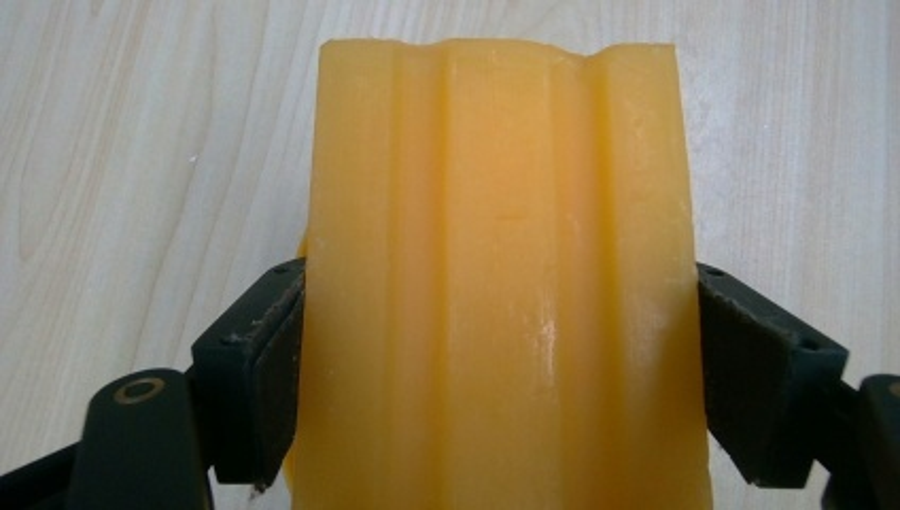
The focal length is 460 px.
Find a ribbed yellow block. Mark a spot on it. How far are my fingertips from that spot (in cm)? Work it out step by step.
Where the fingertips would meet: pixel (489, 285), depth ~ 11.4 cm
Ribbed yellow block: pixel (499, 264), depth ~ 7.6 cm
Ahead = object depth - fingertip depth = 7.6 - 11.4 = -3.8 cm
Right of the fingertips ~ -0.1 cm
Down from the fingertips ~ -0.6 cm
Straight-line distance = sqrt(ahead**2 + right**2 + down**2) = sqrt((-3.8)**2 + (-0.1)**2 + (-0.6)**2) = 3.8 cm
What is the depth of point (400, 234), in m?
0.078
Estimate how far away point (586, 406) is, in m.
0.074
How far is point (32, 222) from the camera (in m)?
0.172
